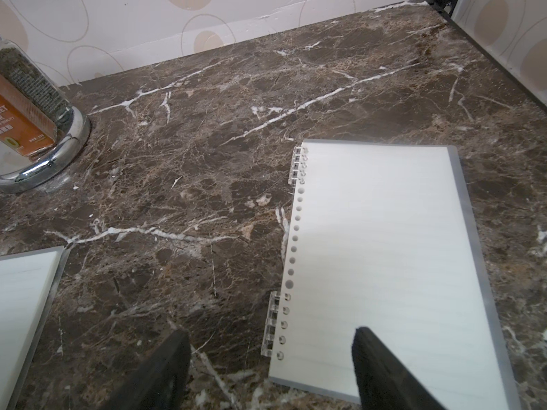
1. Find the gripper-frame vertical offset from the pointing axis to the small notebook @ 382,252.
Move the gripper 3.1 centimetres down.
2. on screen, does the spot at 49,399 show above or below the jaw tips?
The spot at 49,399 appears below the jaw tips in the photo.
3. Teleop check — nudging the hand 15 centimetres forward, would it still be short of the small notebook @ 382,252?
nope
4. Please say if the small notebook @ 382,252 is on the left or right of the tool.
Looks like right.
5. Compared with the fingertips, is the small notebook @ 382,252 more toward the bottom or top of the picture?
The small notebook @ 382,252 is closer to the top edge than the fingertips.
